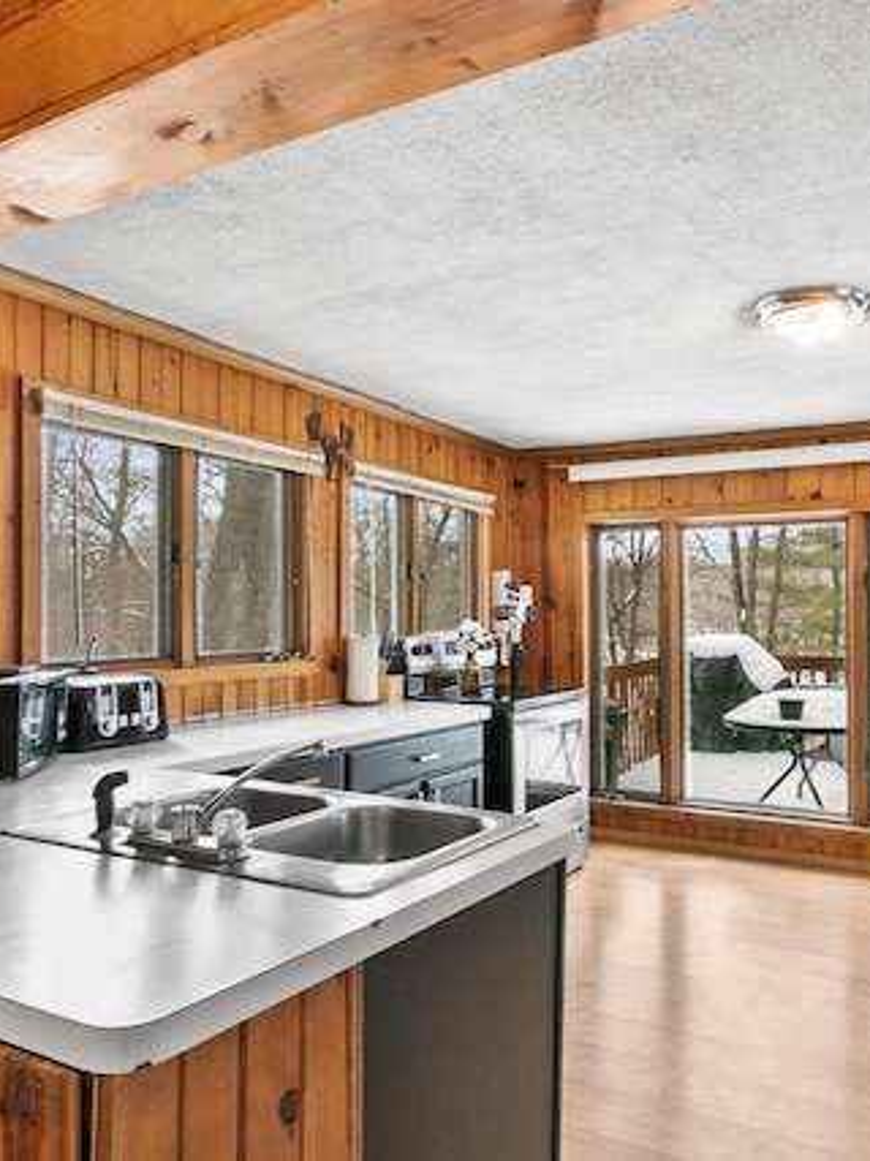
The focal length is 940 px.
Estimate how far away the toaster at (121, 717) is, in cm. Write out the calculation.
Opposite edges: (63, 714), (167, 714)
Physical span ≈ 29.6 cm
Span in the image = 167 − 63 = 104 px
Depth = focal length × physical span / span in the image = 940 × 29.6 / 104 = 267.5 cm
